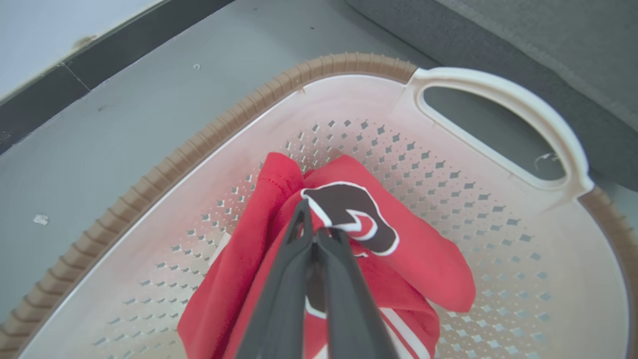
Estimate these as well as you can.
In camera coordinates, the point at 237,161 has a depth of 143 millimeters.
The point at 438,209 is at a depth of 201 millimeters.
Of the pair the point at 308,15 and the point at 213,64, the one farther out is the point at 308,15.
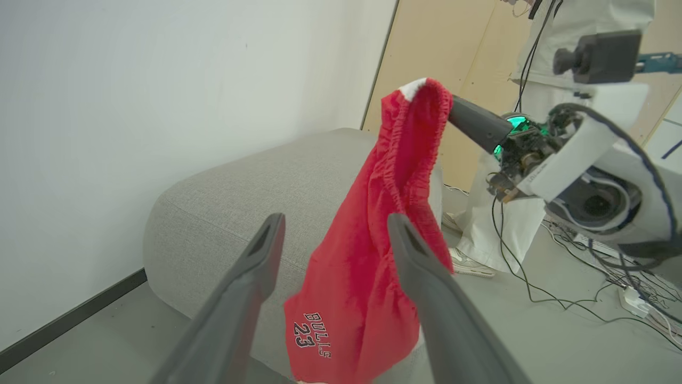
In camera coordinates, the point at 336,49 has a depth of 1113 millimeters.
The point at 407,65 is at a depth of 1714 millimeters.
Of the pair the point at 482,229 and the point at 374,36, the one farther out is the point at 374,36.
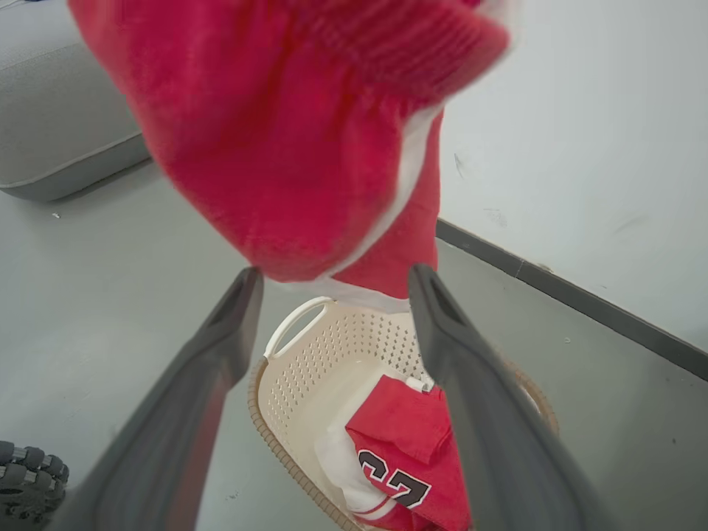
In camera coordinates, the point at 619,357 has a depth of 608 millimeters.
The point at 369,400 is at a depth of 486 millimeters.
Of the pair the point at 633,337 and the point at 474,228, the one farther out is the point at 474,228.
